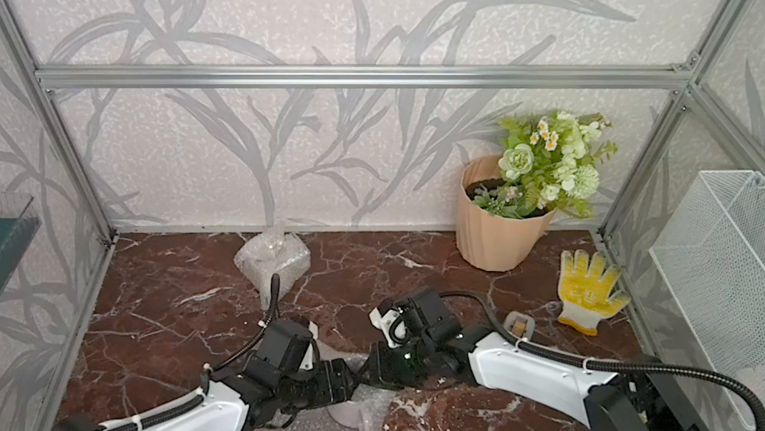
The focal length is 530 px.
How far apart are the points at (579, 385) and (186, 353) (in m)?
0.733
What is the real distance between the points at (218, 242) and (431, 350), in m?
0.664
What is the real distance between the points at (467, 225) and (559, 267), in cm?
24.9
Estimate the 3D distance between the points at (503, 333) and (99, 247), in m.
0.987
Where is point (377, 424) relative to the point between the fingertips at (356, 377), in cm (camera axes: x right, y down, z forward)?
3.1, 6.5, -5.1
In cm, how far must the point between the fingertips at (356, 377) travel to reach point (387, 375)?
10.5
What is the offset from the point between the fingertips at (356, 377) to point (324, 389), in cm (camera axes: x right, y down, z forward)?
-5.2, -0.4, -11.5
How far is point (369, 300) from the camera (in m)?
1.101
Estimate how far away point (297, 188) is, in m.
1.190
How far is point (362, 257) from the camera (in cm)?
117.7
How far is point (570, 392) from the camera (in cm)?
53.7
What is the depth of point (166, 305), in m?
1.098
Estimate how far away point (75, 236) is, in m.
1.151
